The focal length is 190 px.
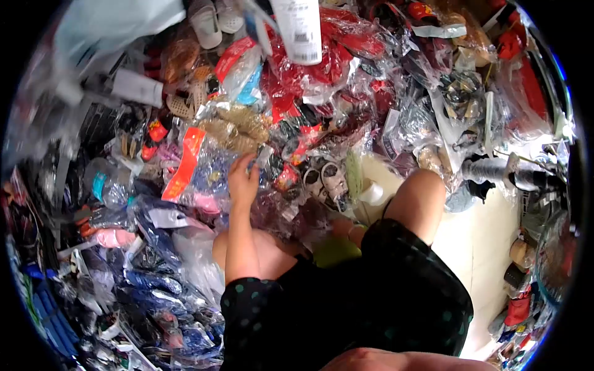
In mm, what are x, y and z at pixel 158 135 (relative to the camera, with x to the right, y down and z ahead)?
(-491, -191, 560)

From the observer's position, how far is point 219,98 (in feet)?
1.779

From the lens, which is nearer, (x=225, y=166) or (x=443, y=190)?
(x=443, y=190)

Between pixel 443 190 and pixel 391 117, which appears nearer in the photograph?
pixel 443 190

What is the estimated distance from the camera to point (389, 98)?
55.1cm

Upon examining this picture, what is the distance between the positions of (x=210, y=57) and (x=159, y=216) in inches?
20.06

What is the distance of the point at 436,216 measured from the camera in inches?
14.32

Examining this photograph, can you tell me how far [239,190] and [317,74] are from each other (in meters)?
0.342

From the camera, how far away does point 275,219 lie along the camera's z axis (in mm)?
692

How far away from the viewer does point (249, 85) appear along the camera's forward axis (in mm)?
515

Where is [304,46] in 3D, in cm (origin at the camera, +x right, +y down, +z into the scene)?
(1.3, -13.7, 14.9)

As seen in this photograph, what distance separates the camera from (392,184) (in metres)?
0.765

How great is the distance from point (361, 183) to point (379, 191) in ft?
0.361

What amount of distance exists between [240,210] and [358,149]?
518 millimetres

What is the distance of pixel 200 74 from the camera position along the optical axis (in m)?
0.475

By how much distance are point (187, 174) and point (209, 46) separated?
368mm

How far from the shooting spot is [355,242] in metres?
0.493

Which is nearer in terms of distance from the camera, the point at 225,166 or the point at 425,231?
the point at 425,231

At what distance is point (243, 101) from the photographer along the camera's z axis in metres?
0.557

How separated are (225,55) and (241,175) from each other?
1.081 ft

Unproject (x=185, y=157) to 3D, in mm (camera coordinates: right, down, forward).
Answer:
(-292, -83, 464)
